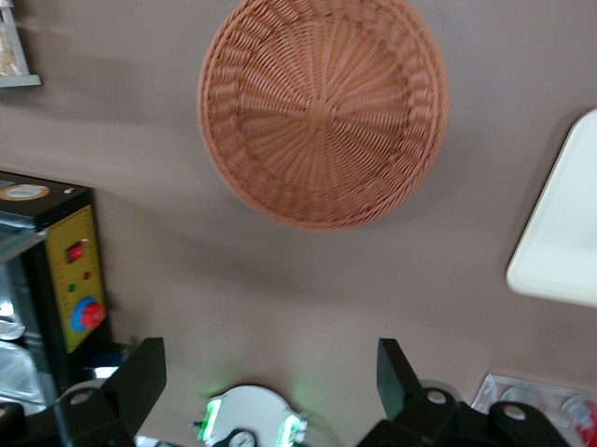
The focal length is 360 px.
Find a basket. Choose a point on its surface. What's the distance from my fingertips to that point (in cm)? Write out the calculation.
Where the fingertips would meet: at (274, 344), depth ≈ 16.3 cm
Basket: at (322, 106), depth ≈ 45.8 cm
Ahead = object depth - fingertip depth = 45.8 - 16.3 = 29.5 cm
Right of the fingertips ≈ 3.9 cm
Down from the fingertips ≈ -20.7 cm
Total distance = sqrt(ahead^2 + right^2 + down^2) = sqrt(29.5^2 + 3.9^2 + (-20.7)^2) = 36.2 cm
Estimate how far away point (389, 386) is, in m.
0.126
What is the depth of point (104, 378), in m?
0.598
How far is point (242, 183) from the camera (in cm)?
48.4
